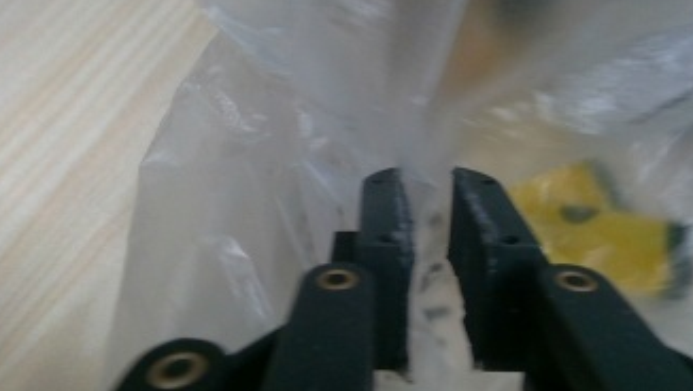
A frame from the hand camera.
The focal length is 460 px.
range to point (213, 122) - 17 cm
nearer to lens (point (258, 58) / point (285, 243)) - point (285, 243)
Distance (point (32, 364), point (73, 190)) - 5 cm
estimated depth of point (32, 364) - 15 cm
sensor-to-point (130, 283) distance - 15 cm
